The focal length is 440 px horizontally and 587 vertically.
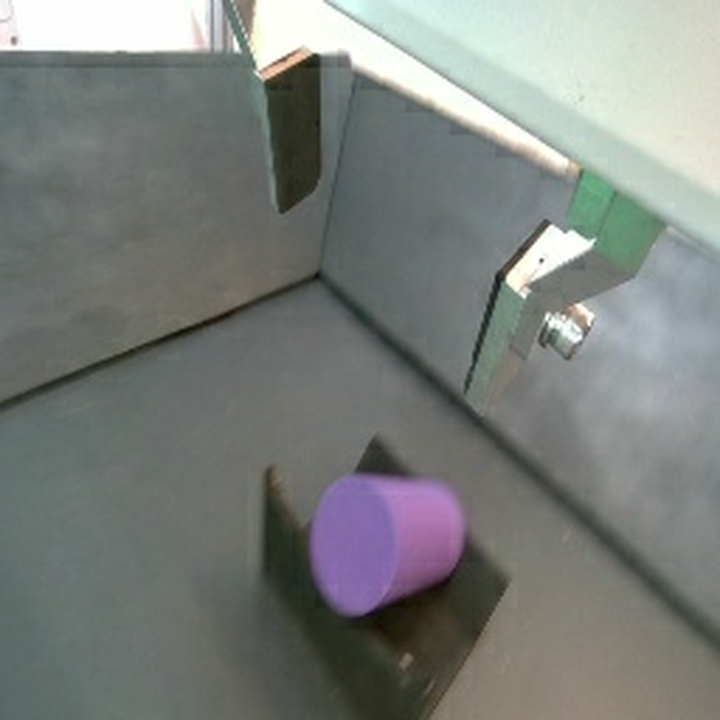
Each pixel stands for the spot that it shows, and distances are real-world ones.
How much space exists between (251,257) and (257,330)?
0.210 feet

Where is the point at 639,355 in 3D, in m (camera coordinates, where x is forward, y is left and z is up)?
(0.369, -0.244, 0.005)

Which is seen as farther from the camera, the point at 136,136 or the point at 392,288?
the point at 392,288

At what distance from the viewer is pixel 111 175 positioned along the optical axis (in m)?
0.395

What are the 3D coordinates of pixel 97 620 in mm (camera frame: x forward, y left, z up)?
(257, 150, -114)

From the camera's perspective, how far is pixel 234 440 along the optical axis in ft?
1.179

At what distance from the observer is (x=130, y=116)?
409 millimetres

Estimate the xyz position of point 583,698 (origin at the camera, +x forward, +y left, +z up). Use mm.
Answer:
(273, -145, -158)

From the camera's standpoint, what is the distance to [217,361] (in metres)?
0.415

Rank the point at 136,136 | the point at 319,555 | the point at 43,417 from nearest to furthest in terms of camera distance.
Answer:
1. the point at 319,555
2. the point at 43,417
3. the point at 136,136

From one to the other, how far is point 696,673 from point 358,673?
24.0cm

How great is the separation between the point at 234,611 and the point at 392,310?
11.09 inches

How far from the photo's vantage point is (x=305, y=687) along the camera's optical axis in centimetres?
25.3

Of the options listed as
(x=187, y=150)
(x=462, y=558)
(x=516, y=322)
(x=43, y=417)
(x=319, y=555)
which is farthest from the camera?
(x=187, y=150)

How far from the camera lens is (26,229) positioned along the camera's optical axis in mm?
355

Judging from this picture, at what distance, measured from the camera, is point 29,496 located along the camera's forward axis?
11.77 inches

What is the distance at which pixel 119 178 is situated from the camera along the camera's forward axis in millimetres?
400

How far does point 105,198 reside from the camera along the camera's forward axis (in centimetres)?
39.1

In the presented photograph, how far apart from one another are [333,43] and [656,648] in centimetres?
66.8

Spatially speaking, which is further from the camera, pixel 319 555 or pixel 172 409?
pixel 172 409

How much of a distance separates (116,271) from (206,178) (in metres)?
0.116

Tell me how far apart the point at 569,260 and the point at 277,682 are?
9.39 inches

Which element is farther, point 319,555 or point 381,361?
point 381,361
